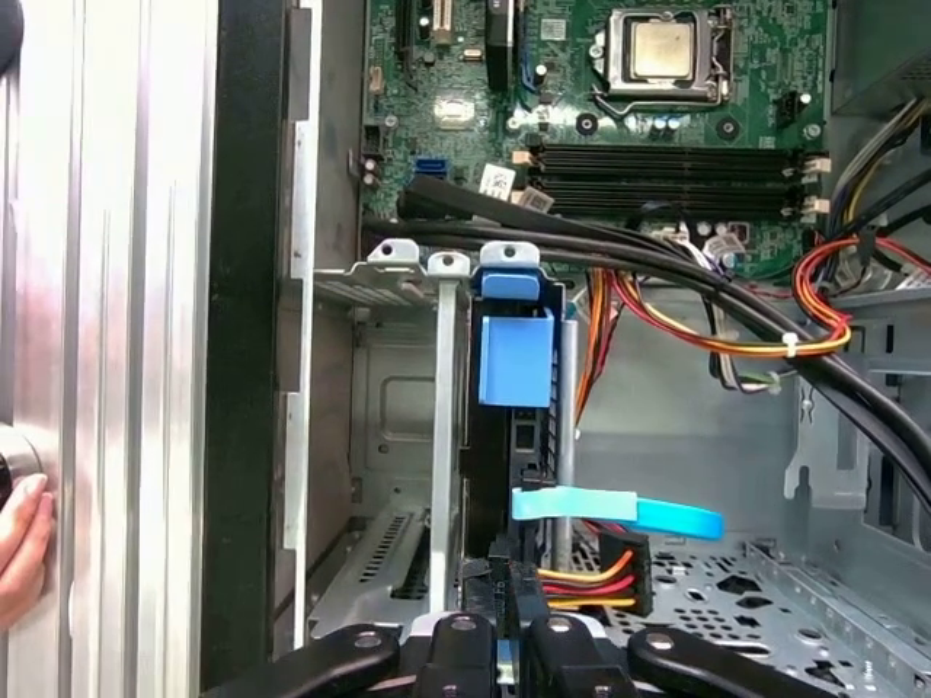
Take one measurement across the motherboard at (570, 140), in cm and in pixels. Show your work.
Real span ≈ 24.4 cm
Edge pixels: (364, 140), (824, 140)
Span in the image = 824 − 364 = 460 px
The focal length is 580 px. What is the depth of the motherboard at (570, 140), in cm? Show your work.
Distance = focal length × real span / span in the image = 580 × 24.4 / 460 = 30.8 cm
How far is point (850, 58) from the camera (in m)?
0.299
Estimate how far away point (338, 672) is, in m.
0.093
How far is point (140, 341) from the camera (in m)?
0.335
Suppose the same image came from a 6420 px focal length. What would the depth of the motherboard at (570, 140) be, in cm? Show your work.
Distance = focal length × real span / span in the image = 6420 × 24.4 / 460 = 340.5 cm
